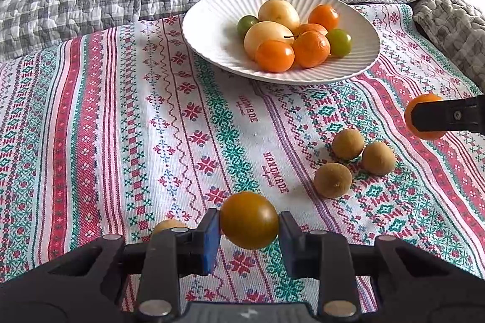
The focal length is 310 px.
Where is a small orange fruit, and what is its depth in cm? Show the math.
Position in the image: (310, 46)
Opposite edges: (308, 31), (315, 66)
Size in the image = √((315 − 308)² + (66 − 31)²) = 36 px
Actual size ≈ 3.4 cm
Distance = focal length × actual size / size in the image = 310 × 3.4 / 36 = 29.3 cm
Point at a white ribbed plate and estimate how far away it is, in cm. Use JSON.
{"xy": [210, 23], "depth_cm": 32.5}
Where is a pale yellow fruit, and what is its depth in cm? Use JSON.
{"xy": [263, 31], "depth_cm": 28.8}
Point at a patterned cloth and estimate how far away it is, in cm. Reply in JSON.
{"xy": [109, 131], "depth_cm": 24.8}
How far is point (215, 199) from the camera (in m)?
0.222
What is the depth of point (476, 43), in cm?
33.2
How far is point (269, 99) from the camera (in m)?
0.277
